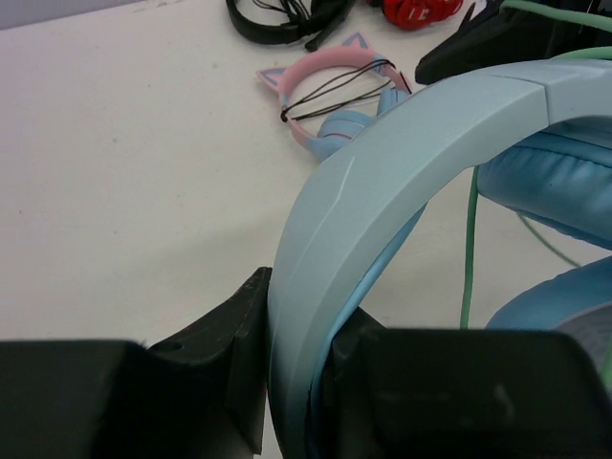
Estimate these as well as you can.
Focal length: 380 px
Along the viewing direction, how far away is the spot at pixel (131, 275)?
43.9 centimetres.
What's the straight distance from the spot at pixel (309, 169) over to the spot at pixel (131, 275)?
25.6 centimetres.
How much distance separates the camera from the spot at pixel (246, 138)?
50.7 centimetres.
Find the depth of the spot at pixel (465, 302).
44.2 centimetres.
